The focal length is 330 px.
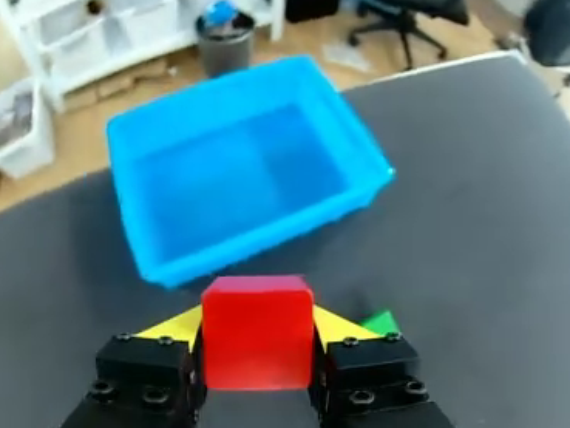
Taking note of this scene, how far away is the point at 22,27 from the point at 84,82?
1.353 feet

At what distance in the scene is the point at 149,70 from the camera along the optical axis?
50.49 inches

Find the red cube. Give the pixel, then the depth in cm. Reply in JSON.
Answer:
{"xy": [258, 334], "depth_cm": 9.0}

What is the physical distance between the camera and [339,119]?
0.313 metres

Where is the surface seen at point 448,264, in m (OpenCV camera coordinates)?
(0.181, 0.059, 0.327)

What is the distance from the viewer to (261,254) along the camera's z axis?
1.035 ft

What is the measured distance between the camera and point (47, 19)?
930 mm

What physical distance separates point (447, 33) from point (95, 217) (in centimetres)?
219.7

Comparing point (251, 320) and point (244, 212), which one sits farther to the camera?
point (244, 212)

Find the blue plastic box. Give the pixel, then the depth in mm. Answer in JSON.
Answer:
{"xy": [247, 170], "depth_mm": 346}

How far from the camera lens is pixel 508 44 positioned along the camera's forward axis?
5.553ft

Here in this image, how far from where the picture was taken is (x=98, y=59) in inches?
43.52

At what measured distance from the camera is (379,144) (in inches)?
14.97

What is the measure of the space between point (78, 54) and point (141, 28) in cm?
29.5

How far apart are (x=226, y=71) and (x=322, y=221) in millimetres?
1141

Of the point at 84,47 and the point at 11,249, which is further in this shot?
the point at 84,47

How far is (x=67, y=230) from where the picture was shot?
30.2 centimetres

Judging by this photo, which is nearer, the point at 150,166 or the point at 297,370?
the point at 297,370

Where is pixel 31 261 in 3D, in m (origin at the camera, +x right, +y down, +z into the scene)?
(-0.276, 0.060, 0.278)
